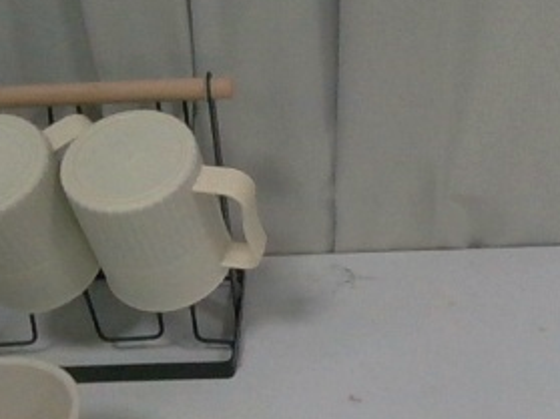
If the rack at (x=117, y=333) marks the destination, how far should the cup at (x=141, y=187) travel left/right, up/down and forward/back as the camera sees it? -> left 45 mm / down 89 mm / forward 128 mm
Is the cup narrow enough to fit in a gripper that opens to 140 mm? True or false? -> true
